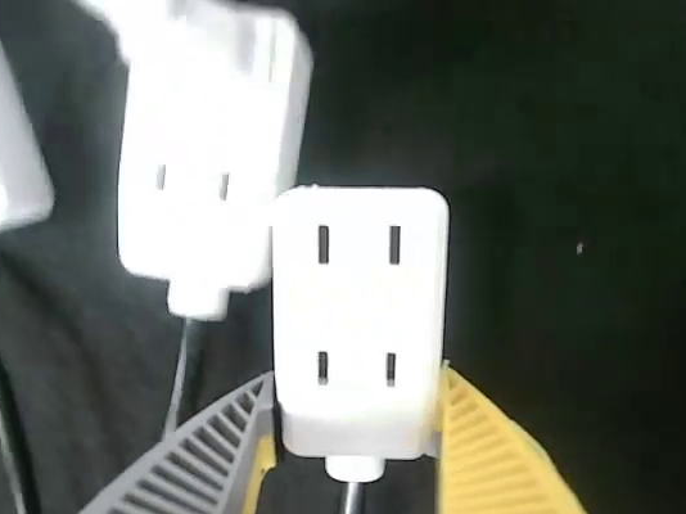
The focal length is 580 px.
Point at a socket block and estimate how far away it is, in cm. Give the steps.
Position in the image: (359, 337)
Edges: (354, 482), (361, 188)
Size in the image = sqrt((361 - 354)^2 + (482 - 188)^2) = 294 px
Physical size: about 5.5 cm
Distance from the camera = focal length * physical size / size in the image = 580 * 5.5 / 294 = 10.9 cm
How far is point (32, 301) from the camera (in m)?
0.135
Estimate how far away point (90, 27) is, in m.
0.123
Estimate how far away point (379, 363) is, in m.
0.105
